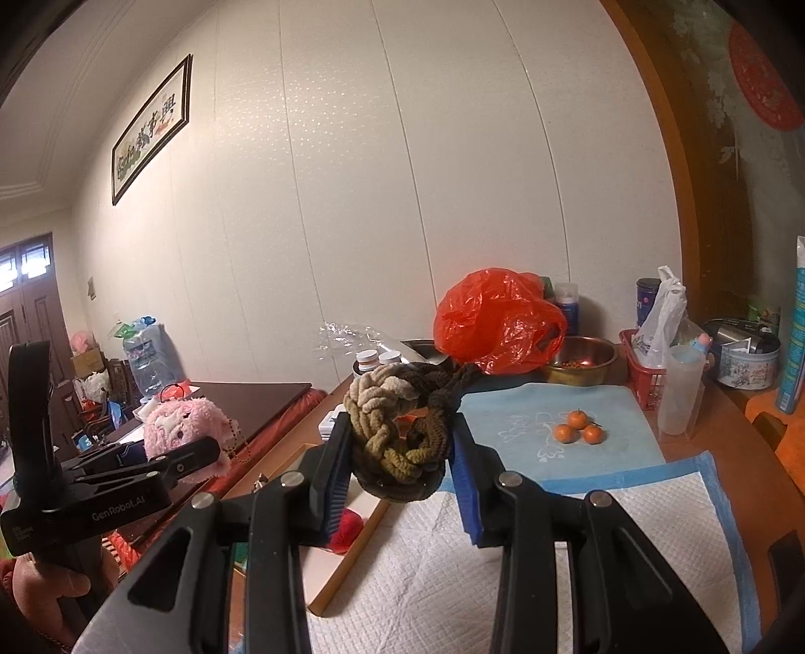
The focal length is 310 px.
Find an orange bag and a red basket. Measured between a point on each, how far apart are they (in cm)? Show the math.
Orange bag: at (498, 322), depth ≈ 63.1 cm
Red basket: at (639, 378), depth ≈ 44.9 cm
Difference across the image ≈ 26.2 cm
Depth difference = 63.1 - 44.9 = 18.2 cm
Distance = sqrt(difference across the image^2 + depth difference^2) = sqrt(26.2^2 + 18.2^2) = 31.9 cm
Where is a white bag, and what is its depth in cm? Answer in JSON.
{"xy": [664, 317], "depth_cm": 43.6}
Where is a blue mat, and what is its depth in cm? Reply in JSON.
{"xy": [503, 418], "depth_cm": 56.8}
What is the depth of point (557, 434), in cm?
45.6
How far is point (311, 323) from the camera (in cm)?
106.3
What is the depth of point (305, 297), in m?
1.04
